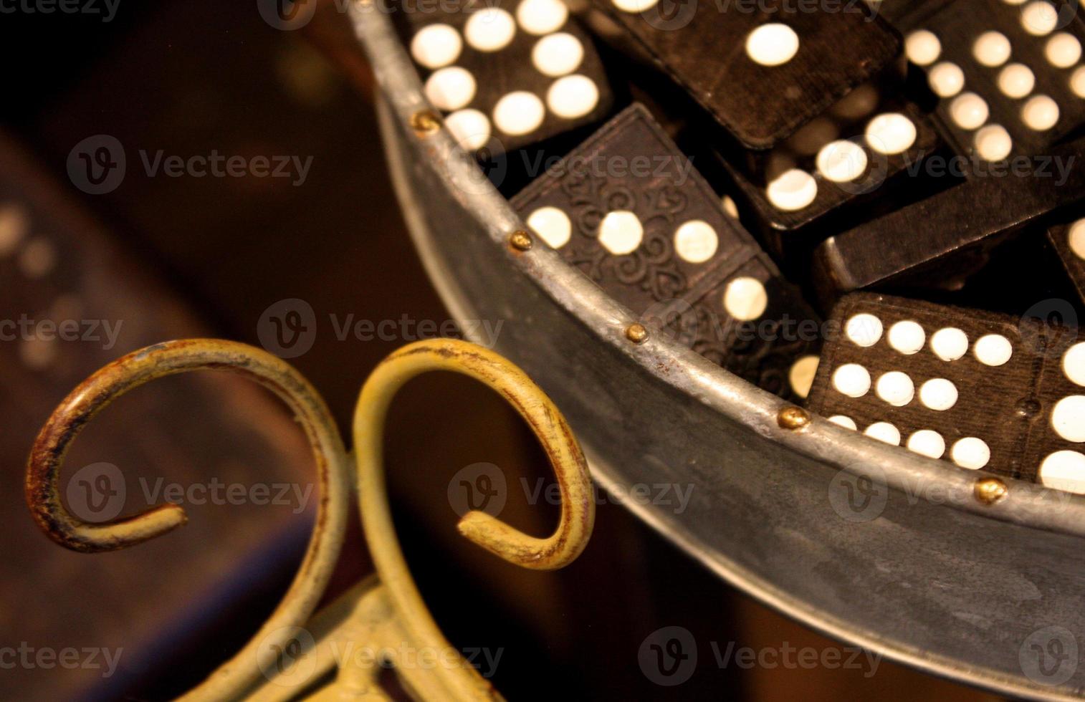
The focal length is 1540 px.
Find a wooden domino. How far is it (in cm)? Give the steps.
Pixel: (671, 251)
Edge pixels: (567, 157), (810, 374)
Size in the image = √((810 - 567)² + (374 - 157)²) = 326 px
True size ≈ 4.2 cm
Depth = focal length · true size / size in the image = 1540 · 4.2 / 326 = 19.8 cm
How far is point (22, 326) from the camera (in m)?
0.223
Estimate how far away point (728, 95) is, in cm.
19.4
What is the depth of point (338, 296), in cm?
24.9
